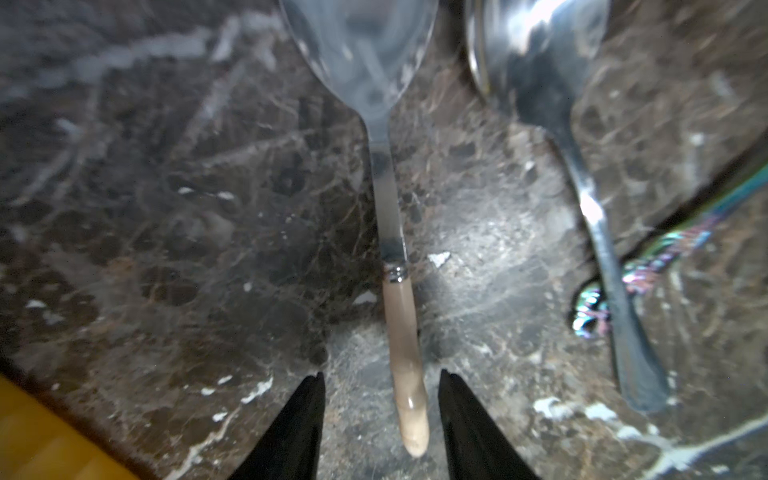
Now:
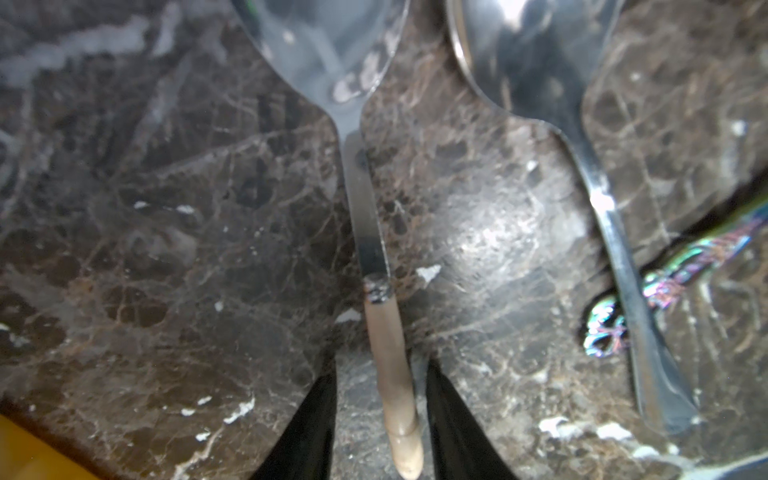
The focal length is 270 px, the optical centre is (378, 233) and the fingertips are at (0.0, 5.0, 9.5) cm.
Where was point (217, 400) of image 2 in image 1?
[237, 379]
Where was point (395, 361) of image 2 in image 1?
[407, 337]
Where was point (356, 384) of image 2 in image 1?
[369, 364]
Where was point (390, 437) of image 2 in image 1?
[400, 412]
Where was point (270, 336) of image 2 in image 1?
[292, 316]
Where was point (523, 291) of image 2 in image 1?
[520, 277]
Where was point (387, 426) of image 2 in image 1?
[398, 400]
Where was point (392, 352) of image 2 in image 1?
[404, 330]
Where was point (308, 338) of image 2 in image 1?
[327, 318]
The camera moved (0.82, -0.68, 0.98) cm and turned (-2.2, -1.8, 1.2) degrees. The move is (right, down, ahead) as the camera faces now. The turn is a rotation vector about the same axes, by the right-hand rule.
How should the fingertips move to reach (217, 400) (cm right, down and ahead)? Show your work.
In image 1: (237, 379)
Lens distortion: small
With the camera's turn undone = (237, 379) rotated by (2.2, 1.8, -1.2) degrees = (253, 366)
Parallax in x = 253 - 217 = 36 px
Pixels from centre = 253 - 378 = -125 px
Depth = (focal length * move right - pixels from centre * move ahead) / parallax = (270 * 0.82 - (-125) * 0.98) / 36 = (221.4 - (-122.5)) / 36 = 343.9 / 36 = 9.6 cm
Right of the camera ≈ -5.7 cm
Down from the camera ≈ 5.5 cm
From the fingertips = (right, down, depth) - fingertips = (-5.7, 5.5, 9.6) - (0.0, 5.0, 9.5) = (-5.7, 0.5, 0.1) cm
Would closing now pinch that exact spot? no
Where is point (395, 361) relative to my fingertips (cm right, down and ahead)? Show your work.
In image 1: (407, 337)
Lens distortion: small
With the camera's turn undone = (407, 337) rotated by (2.2, 1.8, -1.2) degrees = (417, 325)
Parallax in y = 325 - 361 = -36 px
Pixels from centre = 325 - 233 = 92 px
Depth = (focal length * move down - pixels from centre * move ahead) / parallax = (270 * (-0.68) - 92 * 0.98) / (-36) = (-183.6 - 90.16) / (-36) = -273.76 / (-36) = 7.6 cm
Right of the camera ≈ 0.5 cm
Down from the camera ≈ 3.4 cm
From the fingertips = (right, down, depth) - fingertips = (0.5, 3.4, 7.6) - (0.0, 5.0, 9.5) = (0.5, -1.6, -1.9) cm
Would closing now pinch that exact spot? no
